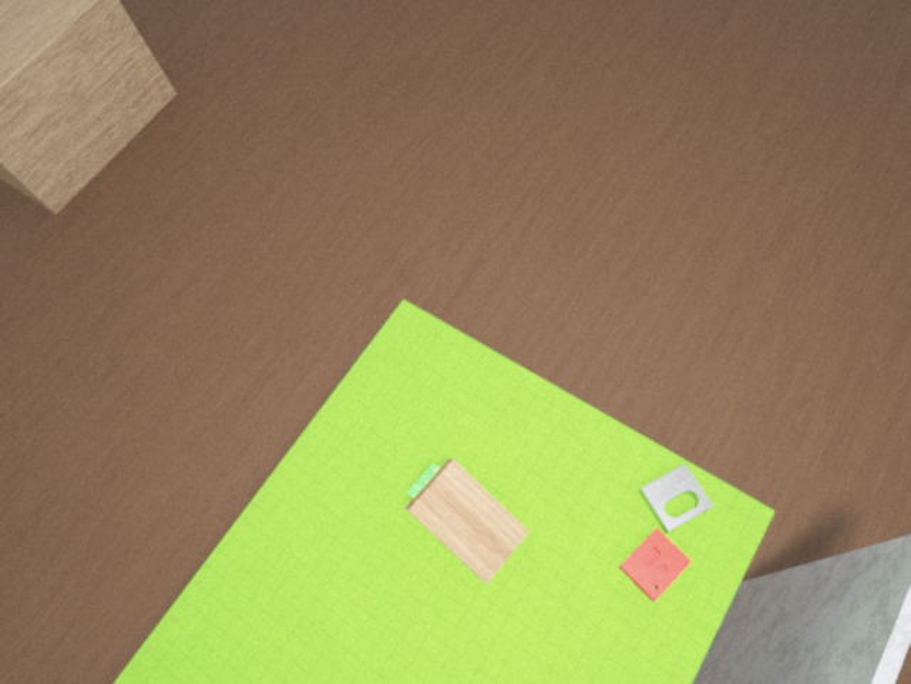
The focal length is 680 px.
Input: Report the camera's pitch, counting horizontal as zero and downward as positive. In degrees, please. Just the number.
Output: 66
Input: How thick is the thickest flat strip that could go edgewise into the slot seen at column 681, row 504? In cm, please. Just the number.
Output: 3
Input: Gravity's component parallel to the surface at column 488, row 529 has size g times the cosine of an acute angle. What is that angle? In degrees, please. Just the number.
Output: 65
